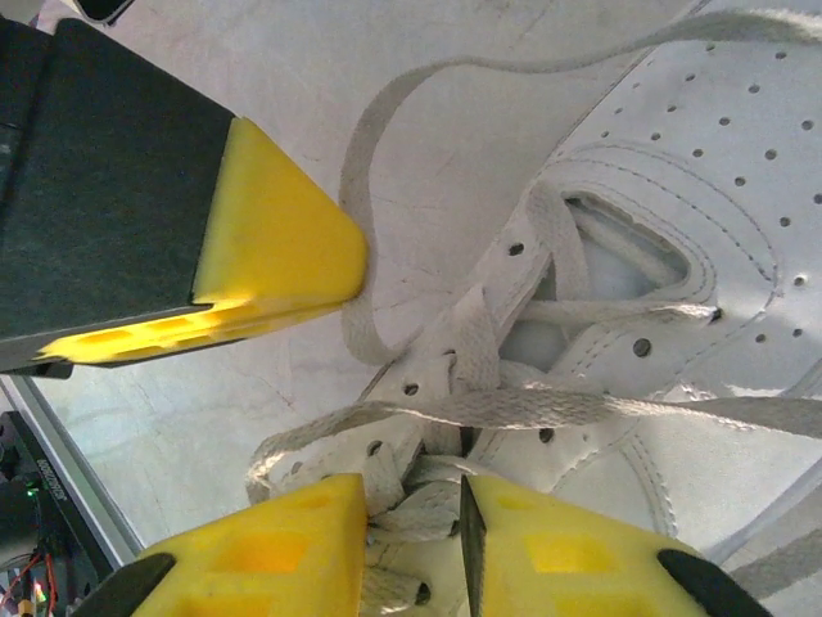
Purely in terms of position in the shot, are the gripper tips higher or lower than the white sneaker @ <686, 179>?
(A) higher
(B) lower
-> B
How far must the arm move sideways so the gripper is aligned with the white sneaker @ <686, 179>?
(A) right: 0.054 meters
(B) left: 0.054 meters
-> A
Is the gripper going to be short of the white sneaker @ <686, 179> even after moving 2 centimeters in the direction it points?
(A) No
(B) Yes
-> B
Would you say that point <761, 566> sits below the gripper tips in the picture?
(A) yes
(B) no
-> A
